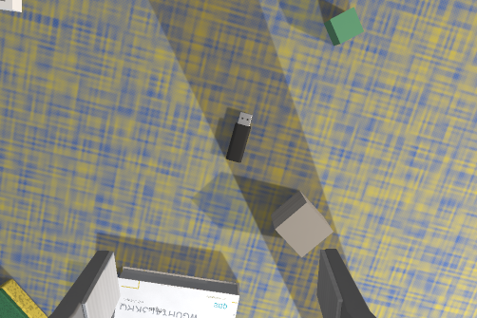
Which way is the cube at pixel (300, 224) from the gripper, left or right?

right

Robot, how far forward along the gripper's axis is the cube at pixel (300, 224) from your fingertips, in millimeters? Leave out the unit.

212

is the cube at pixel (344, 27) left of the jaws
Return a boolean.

false

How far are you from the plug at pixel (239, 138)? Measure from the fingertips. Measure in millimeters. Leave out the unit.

256

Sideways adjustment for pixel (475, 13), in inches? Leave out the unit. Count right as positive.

+9.3

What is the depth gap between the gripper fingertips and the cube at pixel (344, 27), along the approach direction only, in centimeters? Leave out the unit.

25.7

